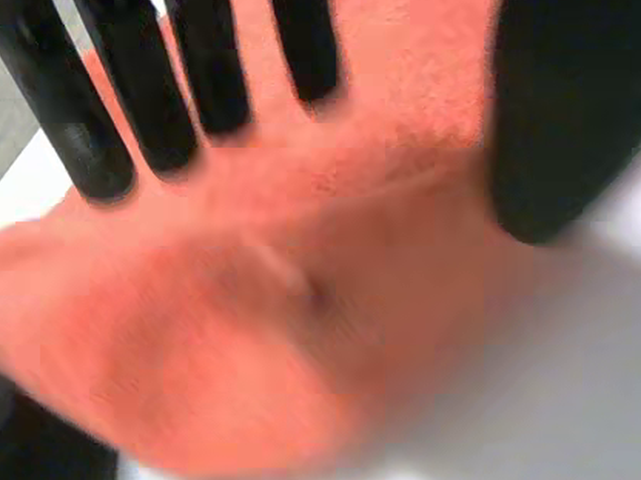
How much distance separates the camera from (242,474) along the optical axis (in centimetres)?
18.8

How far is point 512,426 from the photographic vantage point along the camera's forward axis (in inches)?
6.06

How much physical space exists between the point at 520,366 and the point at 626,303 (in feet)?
0.099

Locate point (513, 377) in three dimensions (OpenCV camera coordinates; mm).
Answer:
(50, 36, 160)

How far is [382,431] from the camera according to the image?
0.172 m

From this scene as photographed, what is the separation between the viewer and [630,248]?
0.519 feet

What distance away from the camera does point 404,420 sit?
170mm

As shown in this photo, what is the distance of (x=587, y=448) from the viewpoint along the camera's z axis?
140mm

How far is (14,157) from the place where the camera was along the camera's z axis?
658mm

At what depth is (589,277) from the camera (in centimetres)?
16.2

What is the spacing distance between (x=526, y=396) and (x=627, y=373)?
0.081ft

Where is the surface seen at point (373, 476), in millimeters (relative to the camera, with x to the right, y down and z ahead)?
(14, 64, 167)

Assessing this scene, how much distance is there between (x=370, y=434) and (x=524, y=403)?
44 mm

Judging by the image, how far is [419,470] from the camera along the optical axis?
16.1 centimetres

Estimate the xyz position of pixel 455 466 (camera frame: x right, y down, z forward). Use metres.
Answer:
(0.034, 0.058, 0.157)
